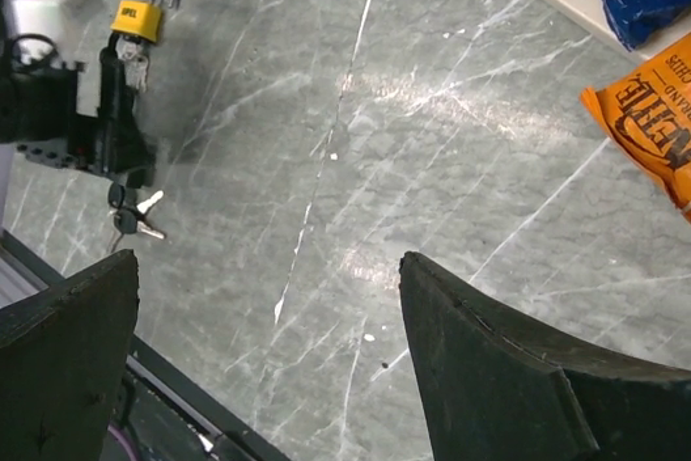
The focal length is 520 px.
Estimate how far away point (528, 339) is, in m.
0.083
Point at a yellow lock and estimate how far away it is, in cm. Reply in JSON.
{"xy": [139, 17], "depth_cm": 52.1}
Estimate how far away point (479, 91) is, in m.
0.344
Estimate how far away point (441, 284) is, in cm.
11.3
